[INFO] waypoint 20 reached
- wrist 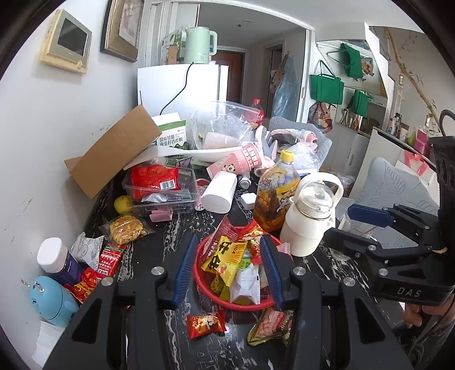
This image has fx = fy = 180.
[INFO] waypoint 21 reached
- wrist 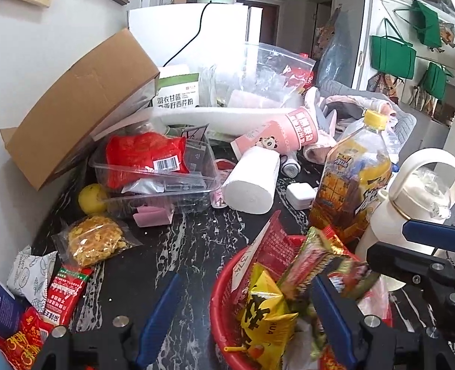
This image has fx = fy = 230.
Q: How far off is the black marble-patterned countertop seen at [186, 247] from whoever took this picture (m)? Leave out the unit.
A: 0.304
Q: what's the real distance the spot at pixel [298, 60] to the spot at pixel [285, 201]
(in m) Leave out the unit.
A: 0.326
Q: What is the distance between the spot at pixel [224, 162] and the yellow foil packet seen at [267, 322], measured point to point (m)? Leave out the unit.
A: 0.381
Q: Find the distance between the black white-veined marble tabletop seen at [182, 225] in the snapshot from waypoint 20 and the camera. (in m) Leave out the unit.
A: 0.427
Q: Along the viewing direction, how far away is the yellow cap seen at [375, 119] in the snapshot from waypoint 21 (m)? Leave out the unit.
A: 0.227
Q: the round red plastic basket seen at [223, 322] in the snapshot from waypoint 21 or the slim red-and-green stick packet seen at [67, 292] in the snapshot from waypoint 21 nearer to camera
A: round red plastic basket
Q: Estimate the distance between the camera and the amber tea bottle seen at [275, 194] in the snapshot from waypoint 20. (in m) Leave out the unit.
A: 0.355
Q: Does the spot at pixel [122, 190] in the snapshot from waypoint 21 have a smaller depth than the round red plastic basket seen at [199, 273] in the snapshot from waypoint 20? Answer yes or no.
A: no
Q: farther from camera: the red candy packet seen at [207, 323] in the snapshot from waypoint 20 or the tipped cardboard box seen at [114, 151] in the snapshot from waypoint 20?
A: tipped cardboard box
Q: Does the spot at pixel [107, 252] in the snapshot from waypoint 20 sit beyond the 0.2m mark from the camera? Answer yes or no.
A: yes
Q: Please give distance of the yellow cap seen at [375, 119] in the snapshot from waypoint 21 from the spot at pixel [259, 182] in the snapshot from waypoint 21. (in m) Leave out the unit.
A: 0.190
